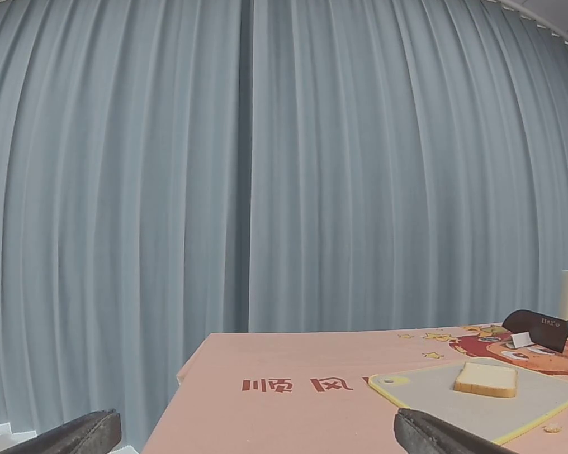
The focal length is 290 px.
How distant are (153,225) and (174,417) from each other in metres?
1.020

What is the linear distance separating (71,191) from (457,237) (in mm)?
1796

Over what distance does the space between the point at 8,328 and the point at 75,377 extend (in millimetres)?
436

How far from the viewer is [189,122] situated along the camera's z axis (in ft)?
3.908

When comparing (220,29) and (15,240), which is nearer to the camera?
(15,240)

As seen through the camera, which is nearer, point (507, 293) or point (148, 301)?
point (148, 301)

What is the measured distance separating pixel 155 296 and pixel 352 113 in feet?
3.916

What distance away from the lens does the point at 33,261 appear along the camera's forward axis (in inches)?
40.81

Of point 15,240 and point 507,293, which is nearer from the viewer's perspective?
point 15,240

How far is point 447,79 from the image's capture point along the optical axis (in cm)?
143.3

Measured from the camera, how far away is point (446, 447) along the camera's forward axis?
66 mm

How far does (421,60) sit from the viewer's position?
4.744 ft

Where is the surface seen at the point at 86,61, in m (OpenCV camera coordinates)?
(-0.961, -0.892, 1.199)

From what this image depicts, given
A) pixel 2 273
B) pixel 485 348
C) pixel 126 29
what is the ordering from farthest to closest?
pixel 126 29 > pixel 2 273 > pixel 485 348

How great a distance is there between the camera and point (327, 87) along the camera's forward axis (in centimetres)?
136.8

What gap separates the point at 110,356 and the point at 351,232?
46.36 inches

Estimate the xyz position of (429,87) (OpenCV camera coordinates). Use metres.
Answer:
(0.765, -0.742, 1.418)

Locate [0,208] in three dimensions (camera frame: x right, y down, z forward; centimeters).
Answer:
(-136.6, -15.2, 104.0)

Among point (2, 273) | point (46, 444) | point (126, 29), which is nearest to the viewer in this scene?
point (46, 444)

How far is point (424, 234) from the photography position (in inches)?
50.46

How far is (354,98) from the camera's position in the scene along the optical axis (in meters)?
1.362

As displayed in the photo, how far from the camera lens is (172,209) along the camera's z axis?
3.771 feet

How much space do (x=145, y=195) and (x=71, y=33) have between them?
113.4 centimetres
